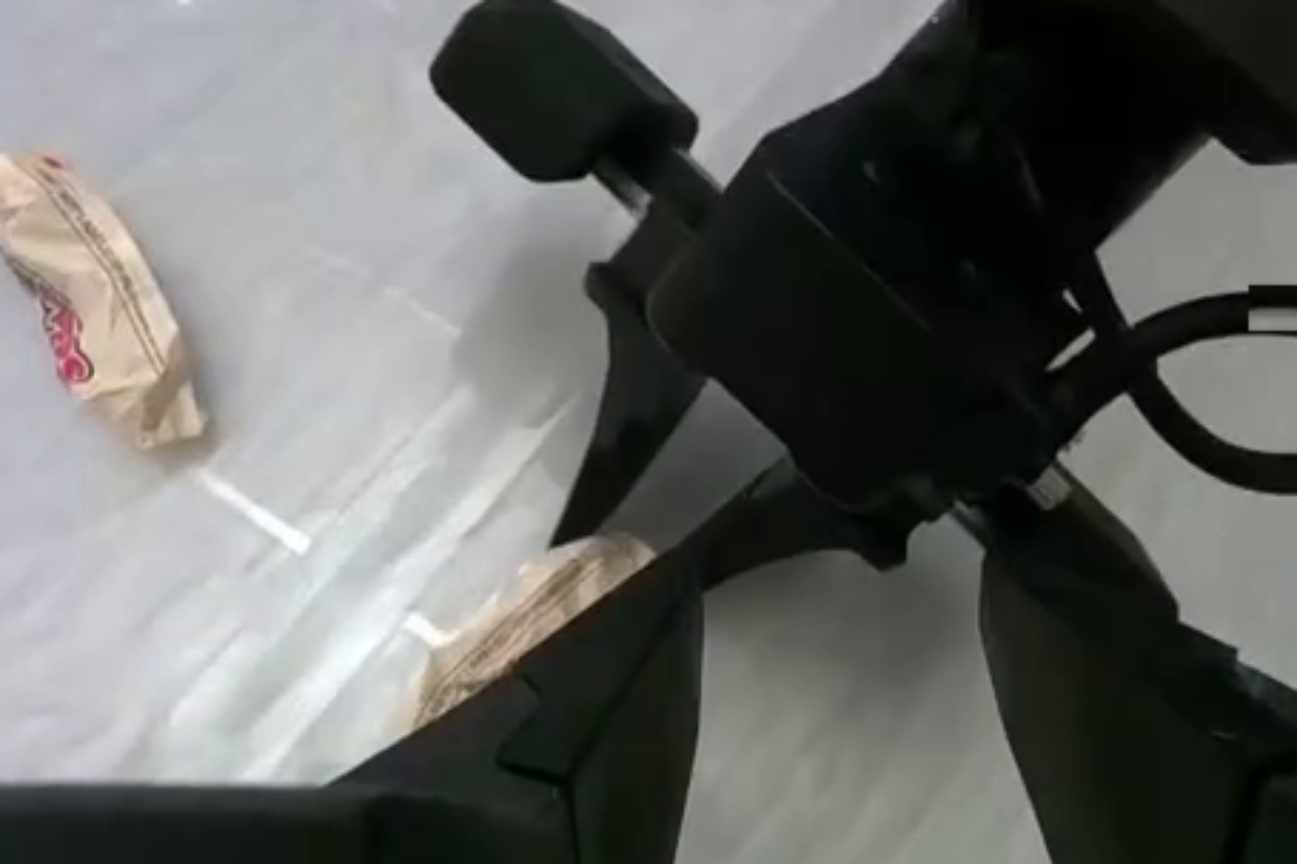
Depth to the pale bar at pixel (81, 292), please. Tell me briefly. The range from the camera to the pale bar at pixel (81, 292) is 20.9 cm.
